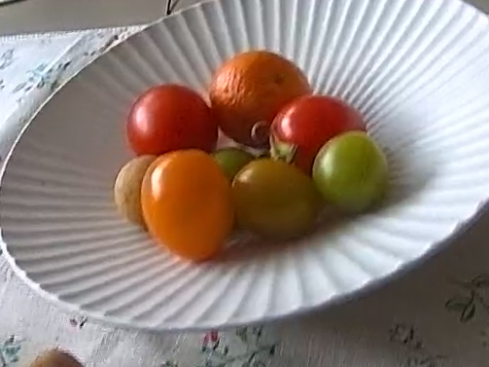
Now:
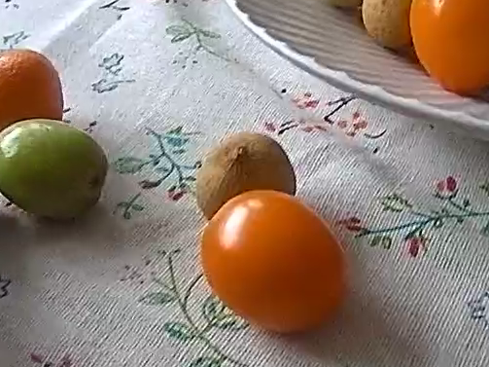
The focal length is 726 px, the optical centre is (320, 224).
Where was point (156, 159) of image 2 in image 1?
out of view
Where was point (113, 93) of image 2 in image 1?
out of view
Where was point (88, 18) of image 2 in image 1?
out of view
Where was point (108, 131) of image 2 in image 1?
out of view
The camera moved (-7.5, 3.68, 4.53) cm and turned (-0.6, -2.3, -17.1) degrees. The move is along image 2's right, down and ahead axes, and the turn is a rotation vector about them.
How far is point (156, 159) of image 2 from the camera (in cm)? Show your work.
In image 1: out of view, so can't triangulate
Estimated depth: about 21.8 cm
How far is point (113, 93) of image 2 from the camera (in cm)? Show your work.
In image 1: out of view, so can't triangulate
Estimated depth: about 24.4 cm
